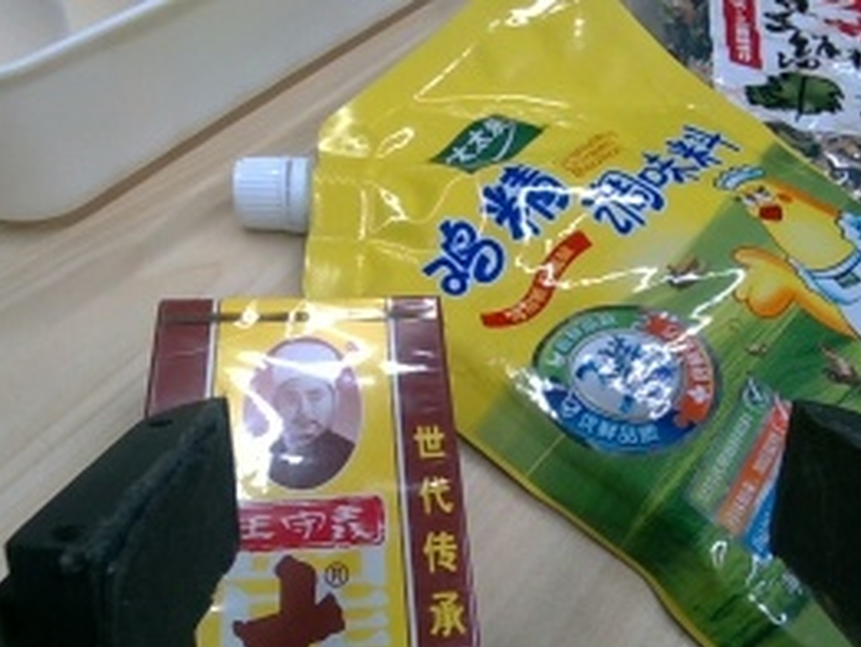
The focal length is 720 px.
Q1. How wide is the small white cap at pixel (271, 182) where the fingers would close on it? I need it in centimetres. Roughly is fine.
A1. 2cm

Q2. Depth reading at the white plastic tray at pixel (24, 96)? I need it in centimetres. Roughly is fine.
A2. 17cm

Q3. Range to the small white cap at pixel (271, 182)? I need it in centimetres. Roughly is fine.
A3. 20cm

